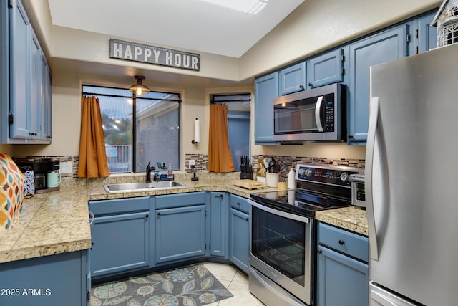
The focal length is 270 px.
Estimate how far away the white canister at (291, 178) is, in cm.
275.4
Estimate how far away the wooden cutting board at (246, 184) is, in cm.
285.0
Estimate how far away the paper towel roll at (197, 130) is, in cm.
356.8
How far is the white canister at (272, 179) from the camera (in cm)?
291.2
